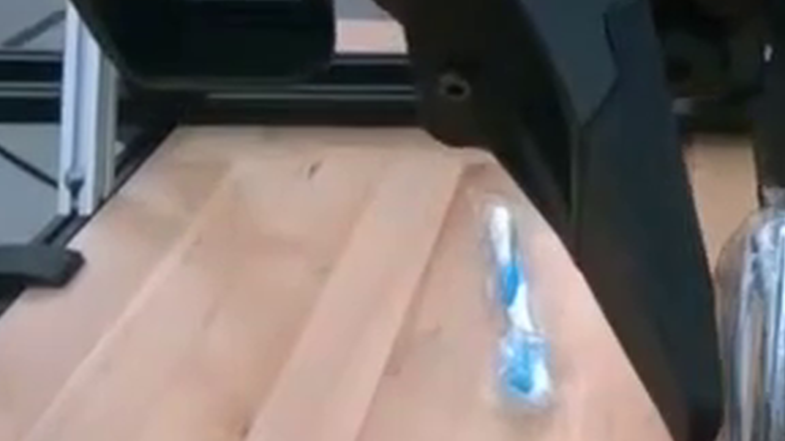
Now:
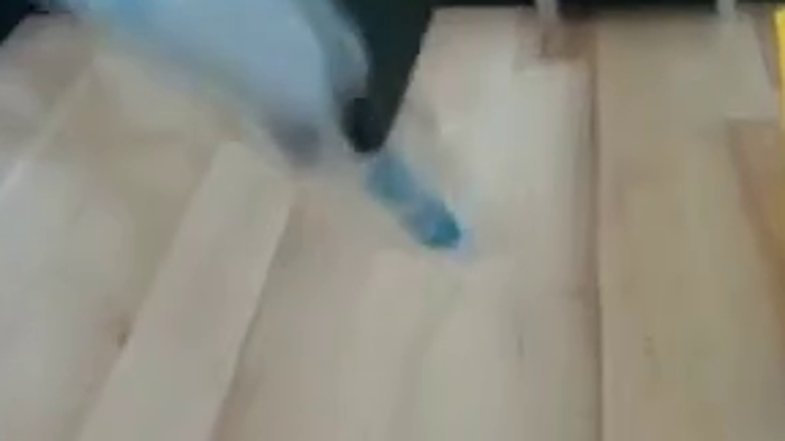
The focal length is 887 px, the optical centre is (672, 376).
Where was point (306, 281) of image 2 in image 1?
[414, 389]
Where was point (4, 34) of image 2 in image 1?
[157, 143]
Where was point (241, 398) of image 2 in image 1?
out of view
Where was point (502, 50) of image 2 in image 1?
hidden
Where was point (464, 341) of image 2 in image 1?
out of view
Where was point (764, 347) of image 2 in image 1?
out of view
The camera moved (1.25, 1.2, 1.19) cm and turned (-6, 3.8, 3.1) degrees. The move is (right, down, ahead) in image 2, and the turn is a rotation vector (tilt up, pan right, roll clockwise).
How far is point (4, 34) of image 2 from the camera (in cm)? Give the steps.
Match in image 1: (157, 143)
Lens distortion: too large to triangulate
Depth by eye ≈ 49.6 cm
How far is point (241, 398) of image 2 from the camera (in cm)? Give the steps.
Match in image 1: out of view, so can't triangulate
Depth by eye ≈ 32.0 cm
